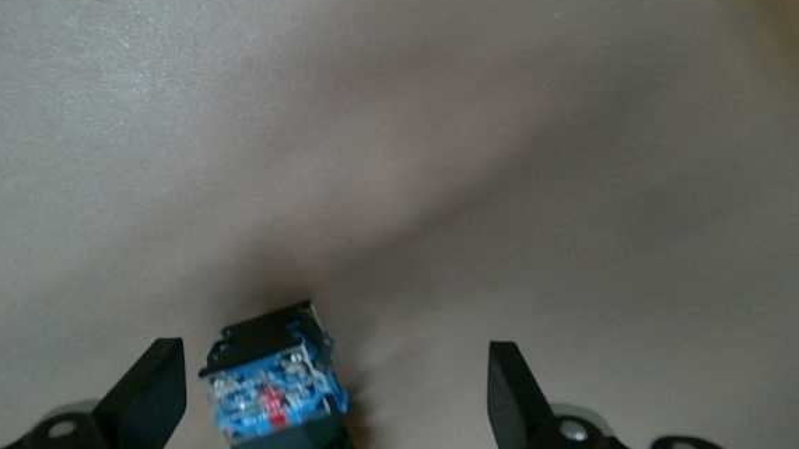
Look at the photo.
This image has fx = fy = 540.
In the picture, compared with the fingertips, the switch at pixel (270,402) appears lower.
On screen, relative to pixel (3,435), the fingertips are higher.
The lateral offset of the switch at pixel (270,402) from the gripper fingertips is 0.8 in to the left.
